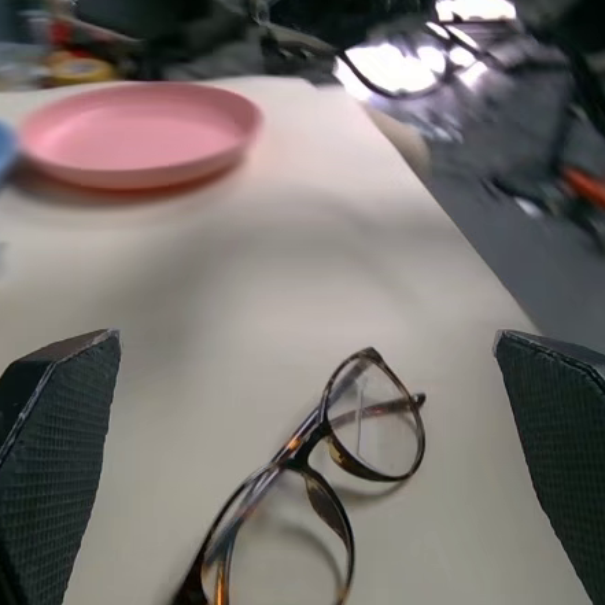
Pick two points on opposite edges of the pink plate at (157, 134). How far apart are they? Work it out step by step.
True span ~ 18.2 cm
Endpoints: (22, 144), (259, 128)
Span in the image = sqrt((259 - 22)**2 + (144 - 128)**2) = 238 px
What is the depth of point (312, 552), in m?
0.17
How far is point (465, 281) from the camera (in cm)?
29.5
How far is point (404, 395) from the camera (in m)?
0.23
